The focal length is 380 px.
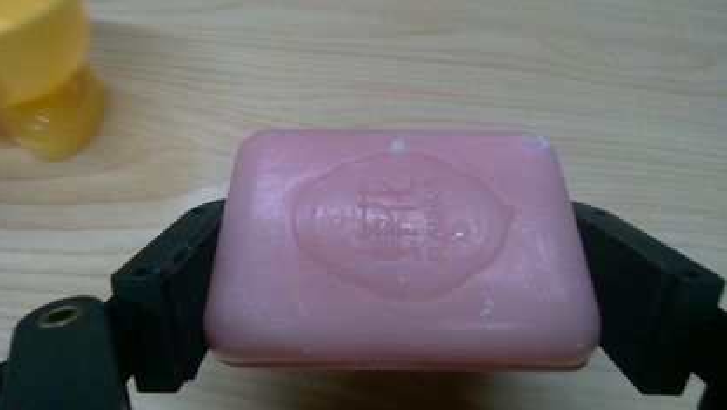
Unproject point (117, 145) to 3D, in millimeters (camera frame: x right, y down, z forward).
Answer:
(-102, -25, 155)

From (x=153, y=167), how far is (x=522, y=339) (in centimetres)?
14.4

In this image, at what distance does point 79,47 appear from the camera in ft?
0.42

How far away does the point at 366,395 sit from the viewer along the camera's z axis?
4.35 inches

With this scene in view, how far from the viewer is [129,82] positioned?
17.3 centimetres

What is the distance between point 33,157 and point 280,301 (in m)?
0.15

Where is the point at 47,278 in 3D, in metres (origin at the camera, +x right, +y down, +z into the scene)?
(-0.108, 0.025, 0.127)

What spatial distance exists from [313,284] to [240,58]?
147 millimetres

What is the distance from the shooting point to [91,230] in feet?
0.45

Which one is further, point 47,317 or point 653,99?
point 653,99

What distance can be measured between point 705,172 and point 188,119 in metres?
0.21

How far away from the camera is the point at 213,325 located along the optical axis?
70 mm

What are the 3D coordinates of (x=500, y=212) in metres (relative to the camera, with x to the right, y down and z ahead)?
(0.028, 0.002, 0.077)

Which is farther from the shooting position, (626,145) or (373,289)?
(626,145)

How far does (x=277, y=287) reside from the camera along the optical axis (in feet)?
0.23

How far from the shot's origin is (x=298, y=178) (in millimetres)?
82

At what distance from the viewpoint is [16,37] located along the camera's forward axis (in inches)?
4.33

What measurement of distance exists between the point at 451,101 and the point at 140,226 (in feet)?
0.44

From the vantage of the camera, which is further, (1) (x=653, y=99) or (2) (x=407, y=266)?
(1) (x=653, y=99)

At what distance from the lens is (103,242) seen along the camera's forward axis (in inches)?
5.27

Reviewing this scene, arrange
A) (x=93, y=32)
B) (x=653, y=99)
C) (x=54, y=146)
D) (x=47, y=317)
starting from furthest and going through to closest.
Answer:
(x=93, y=32)
(x=653, y=99)
(x=54, y=146)
(x=47, y=317)

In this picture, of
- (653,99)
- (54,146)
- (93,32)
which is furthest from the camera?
(93,32)
